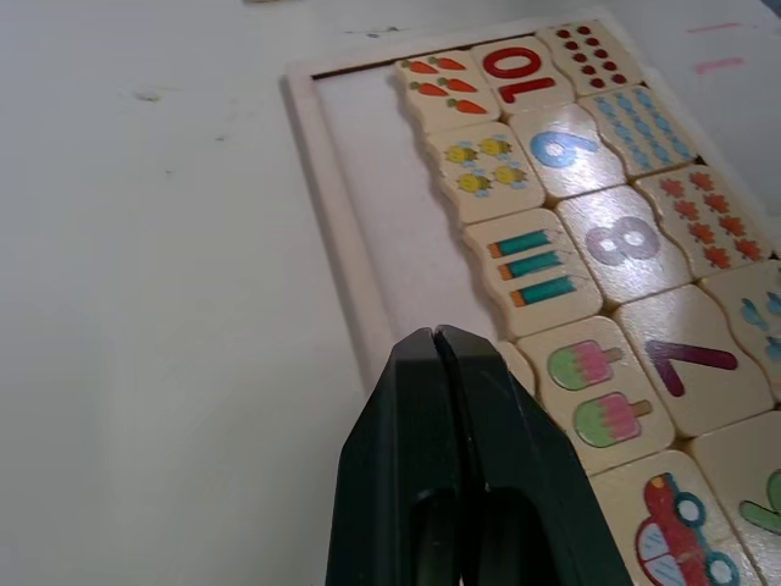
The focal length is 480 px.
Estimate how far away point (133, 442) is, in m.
0.119
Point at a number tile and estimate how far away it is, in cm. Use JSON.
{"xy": [712, 387], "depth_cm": 12.1}
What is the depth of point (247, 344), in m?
0.131
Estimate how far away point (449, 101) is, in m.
0.165
